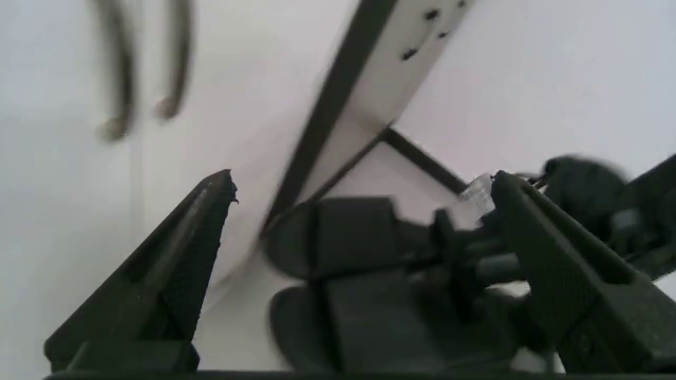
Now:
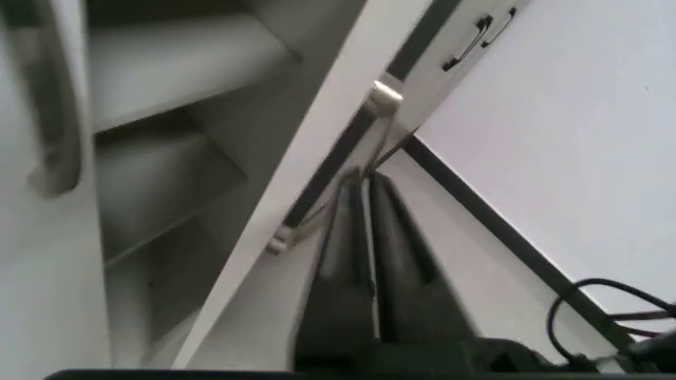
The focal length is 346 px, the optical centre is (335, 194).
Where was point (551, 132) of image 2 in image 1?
[520, 111]
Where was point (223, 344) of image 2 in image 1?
[233, 328]
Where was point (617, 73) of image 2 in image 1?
[570, 50]
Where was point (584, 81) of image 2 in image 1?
[543, 61]
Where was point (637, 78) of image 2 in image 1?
[588, 53]
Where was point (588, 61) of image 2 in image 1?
[544, 42]
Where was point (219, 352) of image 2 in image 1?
[230, 335]
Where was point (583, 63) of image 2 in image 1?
[539, 45]
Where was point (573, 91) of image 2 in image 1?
[534, 71]
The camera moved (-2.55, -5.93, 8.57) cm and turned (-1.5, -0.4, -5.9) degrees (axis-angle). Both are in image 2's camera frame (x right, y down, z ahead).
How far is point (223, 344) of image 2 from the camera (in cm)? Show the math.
Same point in image 1: (233, 328)
Lens distortion: small
With the camera's turn undone = (233, 328) rotated by (1.5, 0.4, 5.9) degrees = (224, 307)
Shift in y = 307 - 344 = -37 px
Pixels from centre = 307 - 194 = 113 px
Depth = (focal length * move down - pixels from centre * move ahead) / shift = (346 * (-5.93) - 113 * 8.57) / (-37) = (-2051.78 - 968.41) / (-37) = -3020.19 / (-37) = 81.6 cm
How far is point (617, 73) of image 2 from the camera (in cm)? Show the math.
Same point in image 1: (570, 50)
Lens distortion: small
With the camera's turn undone = (570, 50) rotated by (1.5, 0.4, 5.9) degrees = (590, 64)
Shift in x = 590 - 617 = -27 px
Pixels from centre = 590 - 335 = 255 px
Depth = (focal length * move right - pixels from centre * move ahead) / shift = (346 * (-2.55) - 255 * 8.57) / (-27) = (-882.3 - 2185.35) / (-27) = -3067.65 / (-27) = 113.6 cm
